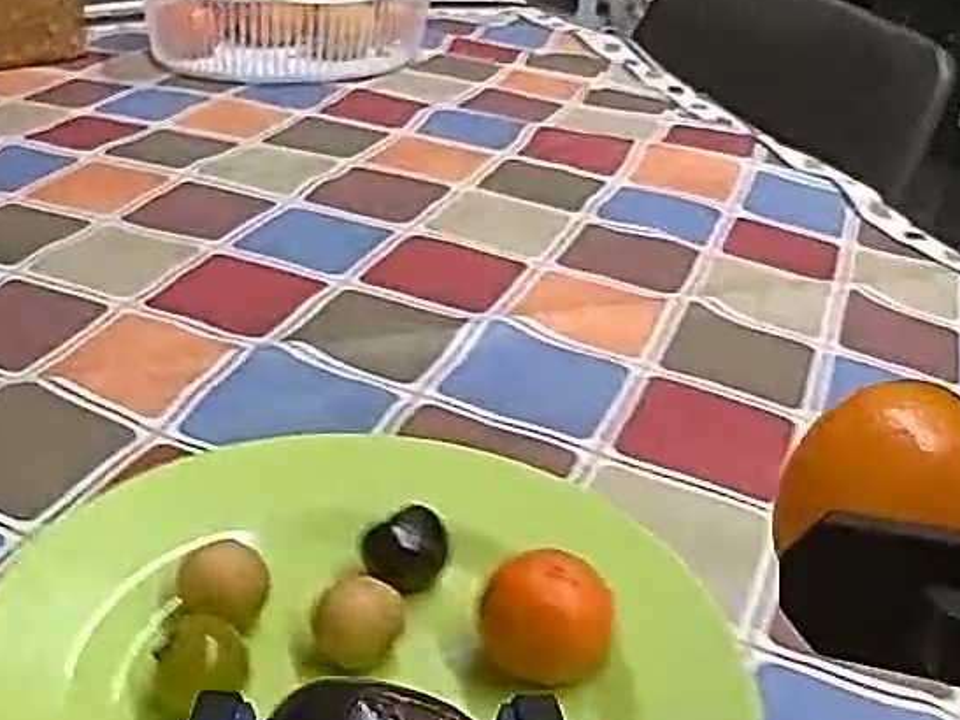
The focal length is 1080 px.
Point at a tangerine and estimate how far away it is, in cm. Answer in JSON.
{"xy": [546, 615], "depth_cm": 29.1}
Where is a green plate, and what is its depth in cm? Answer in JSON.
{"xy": [72, 664], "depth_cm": 29.3}
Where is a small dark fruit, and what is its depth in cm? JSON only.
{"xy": [406, 550], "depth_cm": 32.6}
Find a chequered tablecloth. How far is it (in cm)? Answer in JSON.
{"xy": [213, 278], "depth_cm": 52.4}
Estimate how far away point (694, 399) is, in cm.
44.6
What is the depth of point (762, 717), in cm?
30.2
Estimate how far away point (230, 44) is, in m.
0.819
